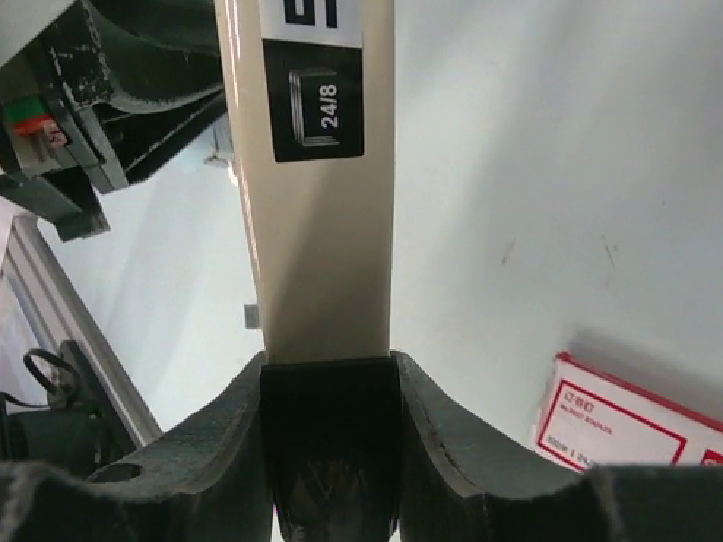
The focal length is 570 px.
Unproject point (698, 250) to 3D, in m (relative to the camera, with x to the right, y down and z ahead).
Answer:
(0.109, -0.006, 0.188)

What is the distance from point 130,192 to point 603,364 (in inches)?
14.83

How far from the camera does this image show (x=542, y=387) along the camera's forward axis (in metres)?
0.22

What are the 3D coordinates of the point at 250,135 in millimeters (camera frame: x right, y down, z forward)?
(-20, -24, 104)

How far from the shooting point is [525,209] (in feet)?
0.75

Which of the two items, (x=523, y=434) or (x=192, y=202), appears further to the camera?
(x=192, y=202)

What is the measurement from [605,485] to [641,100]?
0.663 feet

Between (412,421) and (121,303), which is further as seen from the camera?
(121,303)

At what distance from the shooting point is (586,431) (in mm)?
204

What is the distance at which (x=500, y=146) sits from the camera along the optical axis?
23.8 cm

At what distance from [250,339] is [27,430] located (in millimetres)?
193

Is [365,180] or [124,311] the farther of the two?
[124,311]

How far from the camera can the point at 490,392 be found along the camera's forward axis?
9.11 inches

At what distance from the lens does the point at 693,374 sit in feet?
0.61

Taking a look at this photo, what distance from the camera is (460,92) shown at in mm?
253

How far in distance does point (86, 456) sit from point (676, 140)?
419mm

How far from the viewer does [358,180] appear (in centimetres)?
11.1

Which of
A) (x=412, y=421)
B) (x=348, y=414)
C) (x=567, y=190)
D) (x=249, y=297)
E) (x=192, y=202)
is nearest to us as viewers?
(x=412, y=421)

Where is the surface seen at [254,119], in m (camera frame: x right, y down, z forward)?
(-0.019, -0.027, 0.103)

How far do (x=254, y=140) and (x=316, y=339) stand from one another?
4.2cm

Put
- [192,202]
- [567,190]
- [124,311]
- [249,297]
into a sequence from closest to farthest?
[567,190] < [249,297] < [192,202] < [124,311]

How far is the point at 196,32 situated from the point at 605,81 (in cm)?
14.4

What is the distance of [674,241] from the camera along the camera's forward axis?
0.19m
